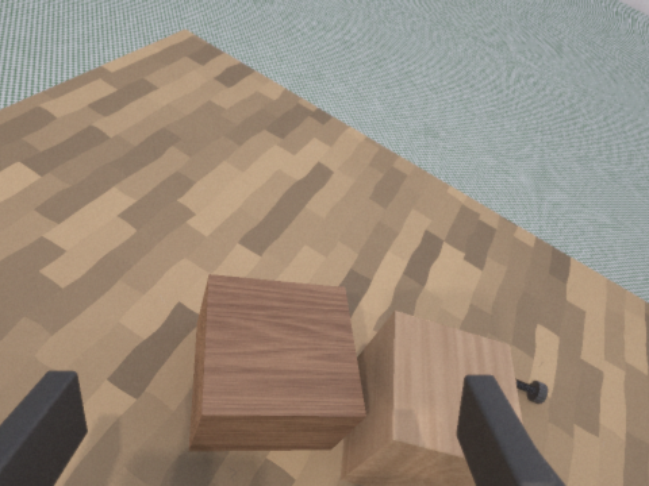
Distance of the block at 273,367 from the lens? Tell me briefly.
It's roughly 0.187 m from the lens.
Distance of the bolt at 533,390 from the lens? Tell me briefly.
It's roughly 0.266 m from the lens.
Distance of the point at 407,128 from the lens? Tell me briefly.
It's roughly 1.574 m from the lens.
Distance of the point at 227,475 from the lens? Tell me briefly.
It's roughly 0.196 m from the lens.
